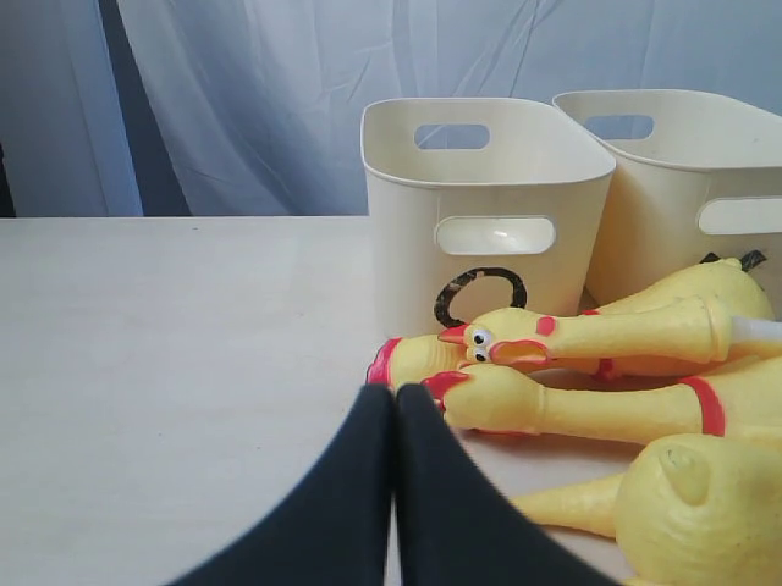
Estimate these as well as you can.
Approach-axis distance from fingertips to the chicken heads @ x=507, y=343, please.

8.5in.

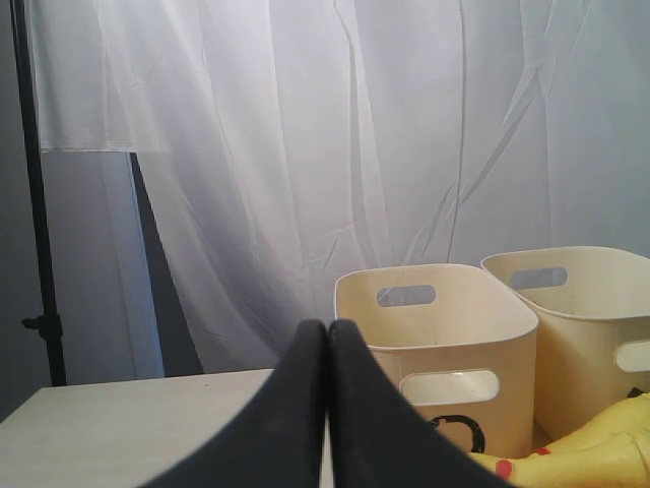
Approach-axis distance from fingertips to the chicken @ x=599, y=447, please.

7.6in.

